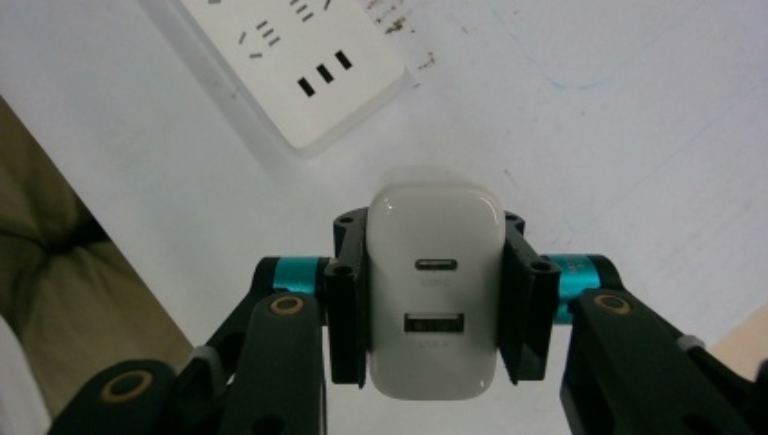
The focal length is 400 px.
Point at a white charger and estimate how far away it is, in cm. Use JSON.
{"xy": [435, 216], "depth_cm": 8.6}
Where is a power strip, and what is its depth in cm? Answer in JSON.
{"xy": [305, 49], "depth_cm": 23.7}
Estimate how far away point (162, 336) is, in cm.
36.4
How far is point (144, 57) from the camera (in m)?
0.261
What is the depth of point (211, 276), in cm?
25.9
